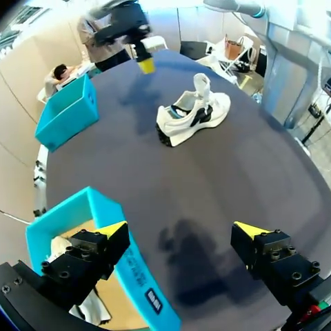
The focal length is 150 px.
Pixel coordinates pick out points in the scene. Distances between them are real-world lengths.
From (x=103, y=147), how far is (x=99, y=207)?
292mm

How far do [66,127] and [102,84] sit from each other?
43.2 cm

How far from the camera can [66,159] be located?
0.52 metres

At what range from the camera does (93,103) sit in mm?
596

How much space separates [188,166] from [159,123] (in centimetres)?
14.4

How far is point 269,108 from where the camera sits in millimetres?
701

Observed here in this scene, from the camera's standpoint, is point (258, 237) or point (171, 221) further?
point (171, 221)

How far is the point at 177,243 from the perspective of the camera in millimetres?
313

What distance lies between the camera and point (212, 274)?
0.855 feet

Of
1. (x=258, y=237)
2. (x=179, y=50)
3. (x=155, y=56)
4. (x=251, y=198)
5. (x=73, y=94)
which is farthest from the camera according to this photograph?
(x=179, y=50)

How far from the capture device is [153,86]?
0.64 meters

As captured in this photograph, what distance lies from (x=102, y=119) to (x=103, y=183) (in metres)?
0.32

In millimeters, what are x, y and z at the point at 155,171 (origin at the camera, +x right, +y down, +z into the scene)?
(-29, 17, 416)

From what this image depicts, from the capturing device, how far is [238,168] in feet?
1.23

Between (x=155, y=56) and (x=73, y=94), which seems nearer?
(x=73, y=94)

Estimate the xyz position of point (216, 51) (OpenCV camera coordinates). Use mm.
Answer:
(668, -1657, 1528)

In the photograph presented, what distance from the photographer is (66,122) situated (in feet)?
1.64
